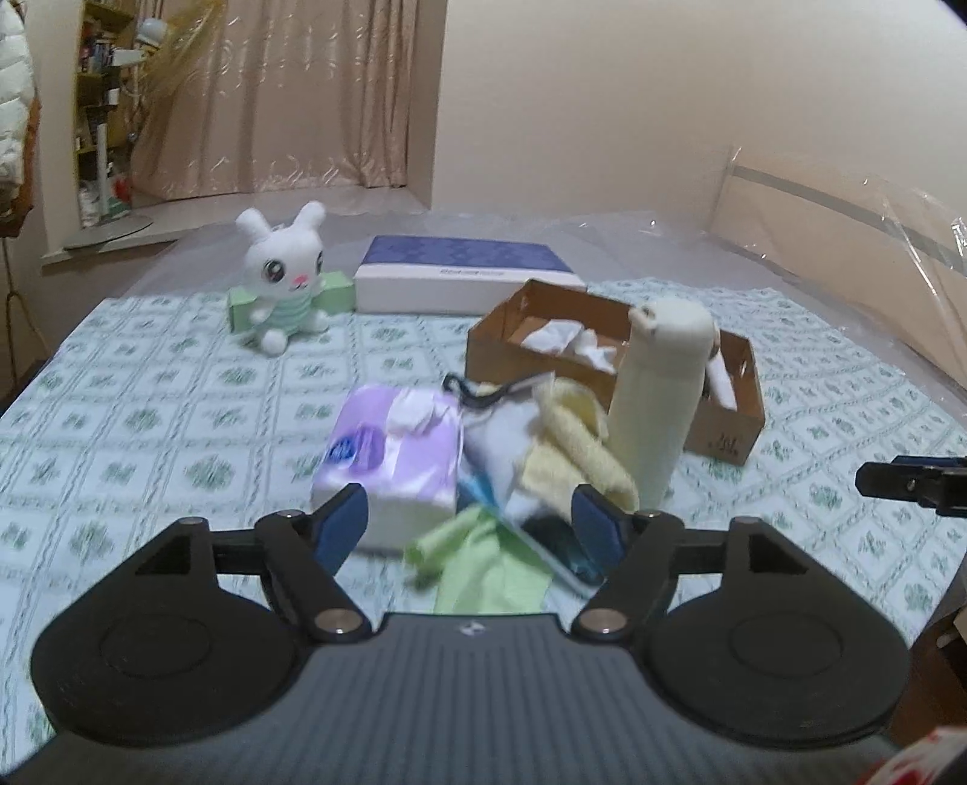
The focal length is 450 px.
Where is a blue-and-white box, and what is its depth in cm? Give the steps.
Location: (404, 273)
Endpoints: (355, 273), (579, 277)
Size in the image = √((579 − 355)² + (277 − 273)²) = 224 px
Real size ≈ 35.0 cm
Distance = focal length × real size ÷ size in the image = 450 × 35.0 ÷ 224 = 70.3 cm
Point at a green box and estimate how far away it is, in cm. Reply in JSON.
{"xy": [337, 298], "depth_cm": 64.0}
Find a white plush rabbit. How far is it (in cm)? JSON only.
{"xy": [283, 260], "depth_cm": 49.2}
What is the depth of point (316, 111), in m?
1.701
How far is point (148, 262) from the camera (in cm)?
82.7
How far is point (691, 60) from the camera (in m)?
1.266
